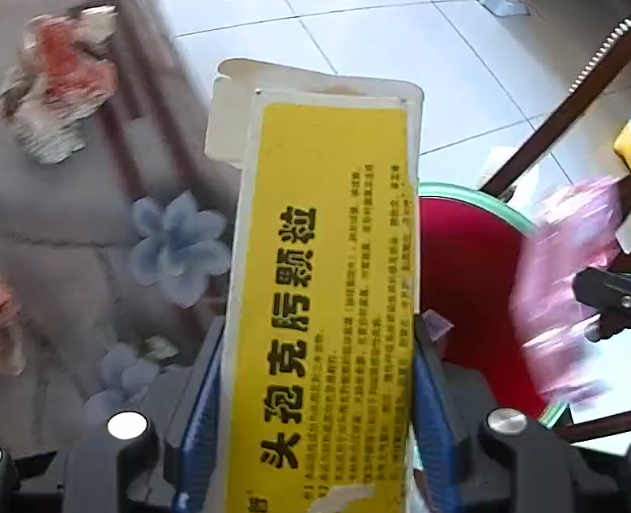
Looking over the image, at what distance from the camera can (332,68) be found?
1.392 m

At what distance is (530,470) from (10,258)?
25.9 centimetres

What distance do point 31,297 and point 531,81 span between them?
5.937ft

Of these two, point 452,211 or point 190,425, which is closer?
point 190,425

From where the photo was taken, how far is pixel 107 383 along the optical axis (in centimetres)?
22.4

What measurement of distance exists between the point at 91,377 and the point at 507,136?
4.934 feet

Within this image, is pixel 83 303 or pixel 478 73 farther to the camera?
pixel 478 73

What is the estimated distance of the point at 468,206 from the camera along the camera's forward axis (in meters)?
0.440

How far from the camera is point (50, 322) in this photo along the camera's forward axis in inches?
8.96

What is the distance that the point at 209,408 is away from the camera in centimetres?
9.2

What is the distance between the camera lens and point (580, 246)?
0.263m

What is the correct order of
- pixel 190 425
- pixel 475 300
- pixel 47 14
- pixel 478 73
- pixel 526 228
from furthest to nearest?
pixel 478 73 → pixel 475 300 → pixel 526 228 → pixel 47 14 → pixel 190 425

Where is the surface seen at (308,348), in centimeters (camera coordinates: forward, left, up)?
(10.1, 0.1, -1.9)

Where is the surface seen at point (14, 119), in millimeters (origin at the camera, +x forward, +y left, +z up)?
(226, 163, 70)

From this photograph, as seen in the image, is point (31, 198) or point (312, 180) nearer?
point (312, 180)

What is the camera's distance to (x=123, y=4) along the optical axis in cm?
32.2

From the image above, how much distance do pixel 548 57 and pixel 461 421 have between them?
205.0 centimetres

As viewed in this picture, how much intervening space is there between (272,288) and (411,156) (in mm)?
45

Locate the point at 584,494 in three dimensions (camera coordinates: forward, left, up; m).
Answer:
(0.066, -0.043, -0.040)

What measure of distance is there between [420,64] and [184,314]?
1466 millimetres

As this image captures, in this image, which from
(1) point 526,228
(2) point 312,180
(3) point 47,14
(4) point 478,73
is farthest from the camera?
(4) point 478,73

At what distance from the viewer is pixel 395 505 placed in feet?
0.313

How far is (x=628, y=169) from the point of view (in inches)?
62.26
